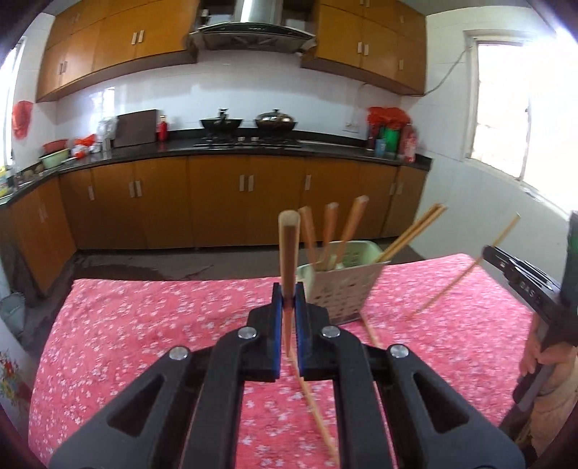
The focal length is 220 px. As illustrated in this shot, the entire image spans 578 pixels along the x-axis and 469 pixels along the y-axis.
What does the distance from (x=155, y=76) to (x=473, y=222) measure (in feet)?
9.084

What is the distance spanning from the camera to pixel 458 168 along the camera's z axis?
4.280 feet

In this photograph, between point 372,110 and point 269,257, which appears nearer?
point 269,257

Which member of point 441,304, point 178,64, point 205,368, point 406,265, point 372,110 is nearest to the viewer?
point 205,368

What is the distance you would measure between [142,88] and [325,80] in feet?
5.230

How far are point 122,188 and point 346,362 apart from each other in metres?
1.575

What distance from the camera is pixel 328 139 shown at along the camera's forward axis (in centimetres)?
185.9

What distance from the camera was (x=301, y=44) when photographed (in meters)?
1.192

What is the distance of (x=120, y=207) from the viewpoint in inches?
46.77

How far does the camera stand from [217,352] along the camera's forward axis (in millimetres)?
67

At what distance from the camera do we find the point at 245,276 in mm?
1381

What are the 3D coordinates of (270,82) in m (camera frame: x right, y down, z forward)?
(-0.143, -1.269, 1.514)

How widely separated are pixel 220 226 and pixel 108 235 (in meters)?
0.893

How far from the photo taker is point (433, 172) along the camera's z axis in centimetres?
156.8

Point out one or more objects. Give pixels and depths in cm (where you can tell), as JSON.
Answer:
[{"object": "dark counter", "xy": [325, 145]}, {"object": "pink flowered cloth", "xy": [144, 324], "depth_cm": 30.0}, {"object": "perforated pale plastic holder", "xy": [339, 288], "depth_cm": 30.9}, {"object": "lidded pan", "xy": [276, 120], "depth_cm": 135.8}, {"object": "black wok", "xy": [221, 123], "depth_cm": 125.9}, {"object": "brown board", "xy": [135, 126], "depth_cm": 134.1}]

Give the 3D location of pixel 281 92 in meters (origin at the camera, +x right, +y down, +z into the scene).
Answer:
(-0.054, -1.195, 1.579)

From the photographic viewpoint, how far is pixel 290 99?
1.625m
